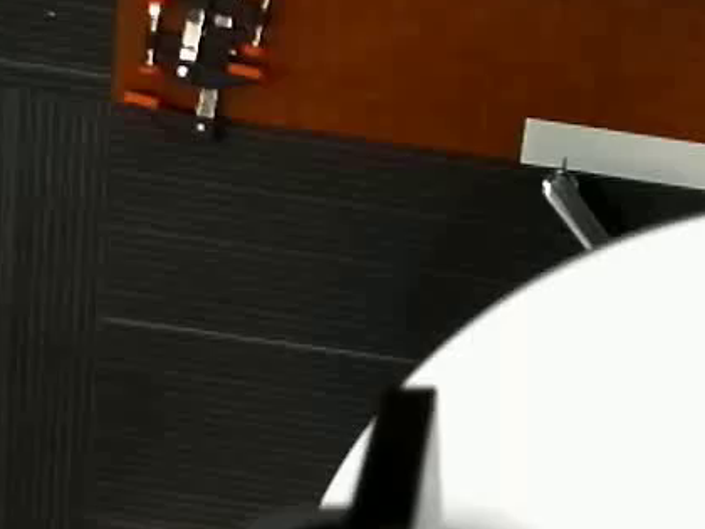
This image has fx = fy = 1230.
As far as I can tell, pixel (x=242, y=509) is one hundred forty-nine centimetres from the camera.
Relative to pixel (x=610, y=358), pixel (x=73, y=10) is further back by seventy-five centimetres.
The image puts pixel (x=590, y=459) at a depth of sixty-four centimetres.
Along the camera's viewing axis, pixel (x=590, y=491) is sixty-five centimetres out.
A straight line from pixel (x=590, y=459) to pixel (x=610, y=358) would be six centimetres long.
